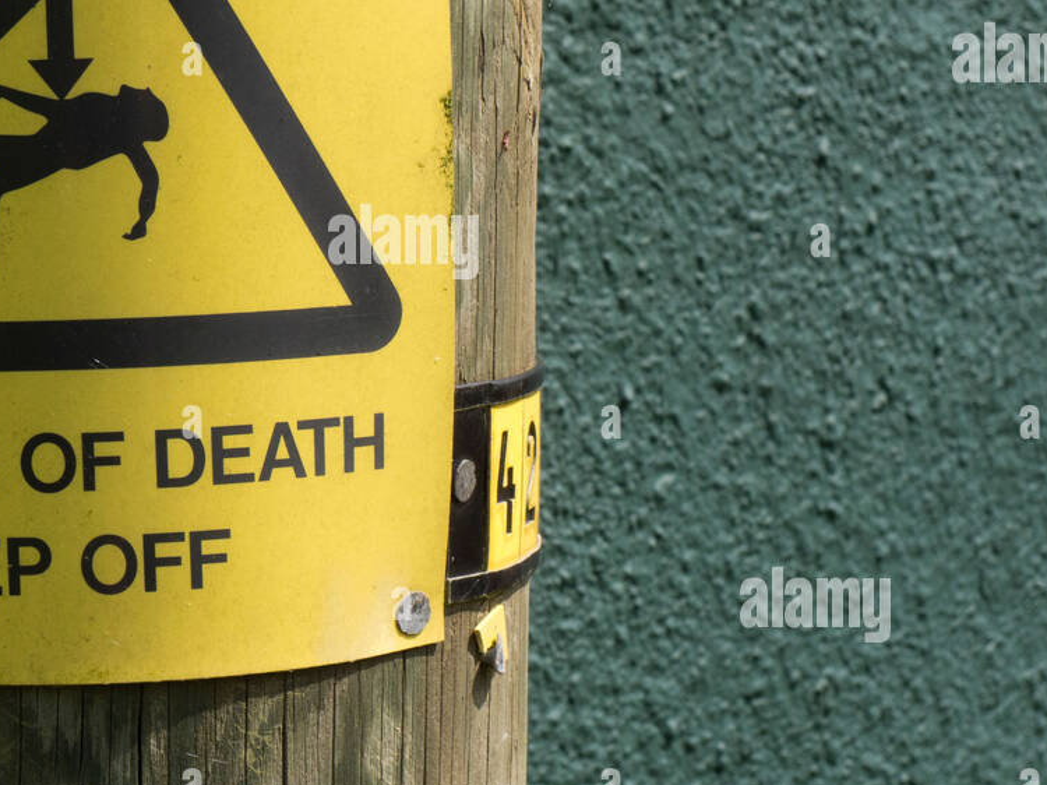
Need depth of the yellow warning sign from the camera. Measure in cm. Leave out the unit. 58.6
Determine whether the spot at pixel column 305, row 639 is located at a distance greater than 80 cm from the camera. no
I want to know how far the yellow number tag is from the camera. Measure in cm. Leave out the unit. 65.8
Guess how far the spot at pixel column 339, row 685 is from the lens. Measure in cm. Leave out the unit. 62.0
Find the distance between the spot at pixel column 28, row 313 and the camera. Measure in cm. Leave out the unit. 59.3
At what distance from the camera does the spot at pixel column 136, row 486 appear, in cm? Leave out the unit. 59.7
